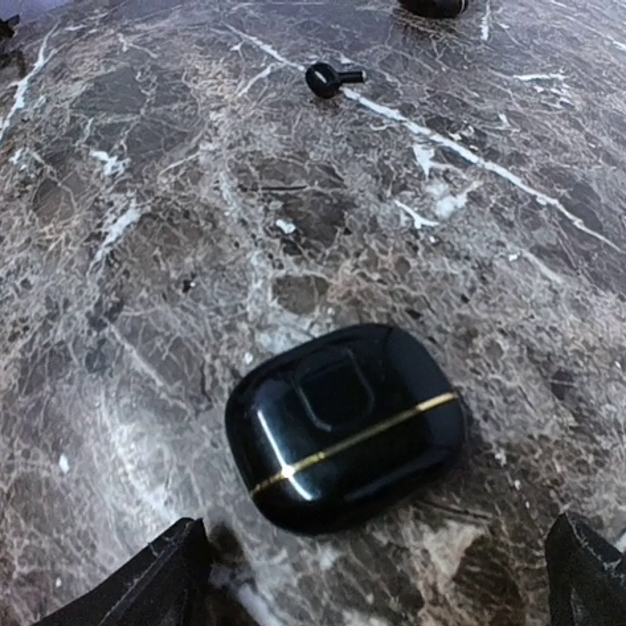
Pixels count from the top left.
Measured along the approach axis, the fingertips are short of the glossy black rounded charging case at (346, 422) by fourteen millimetres.
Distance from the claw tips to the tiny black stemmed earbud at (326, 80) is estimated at one hundred ninety-four millimetres.
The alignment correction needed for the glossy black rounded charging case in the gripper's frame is seven millimetres left and twenty-seven millimetres up.
